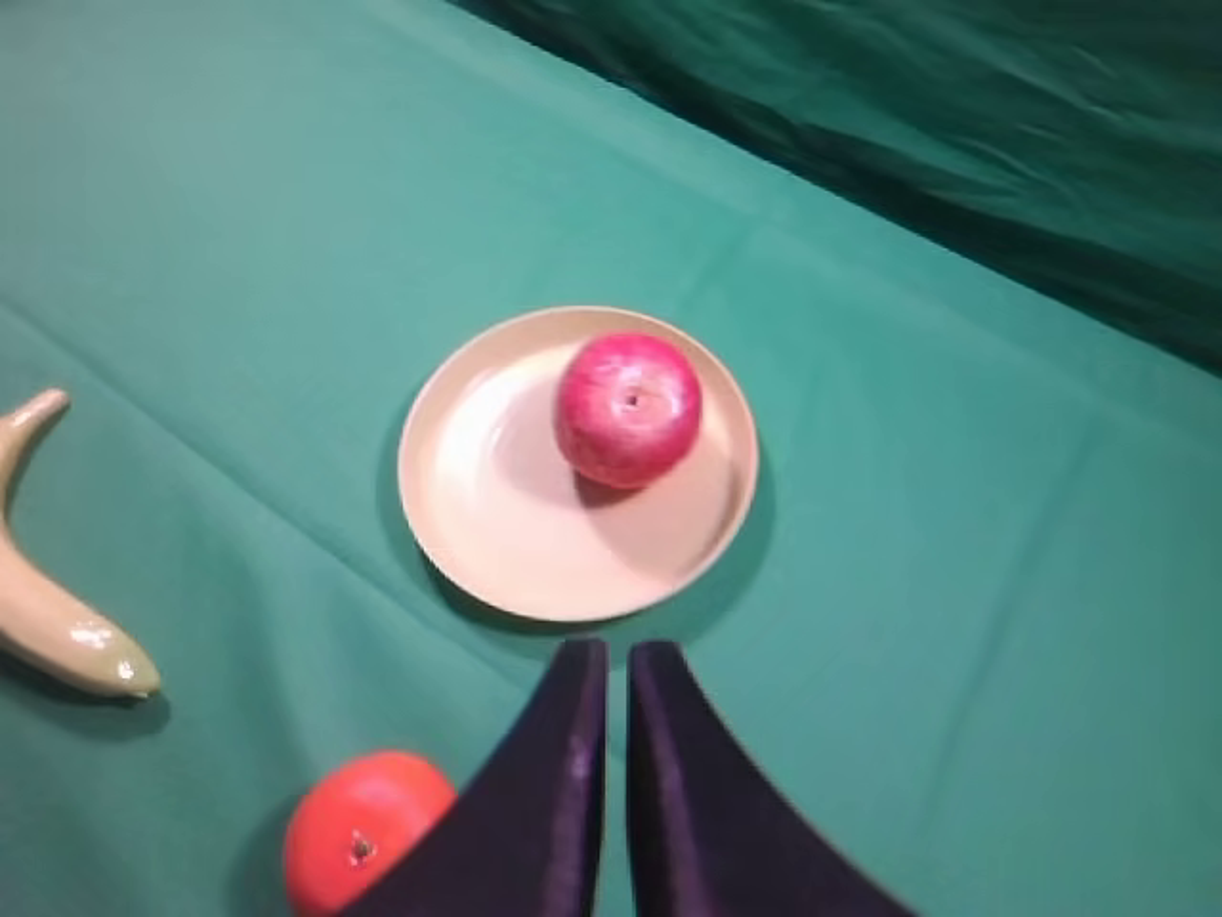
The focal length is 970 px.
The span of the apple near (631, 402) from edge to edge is 2.8 inches.
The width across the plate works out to 7.1 inches.
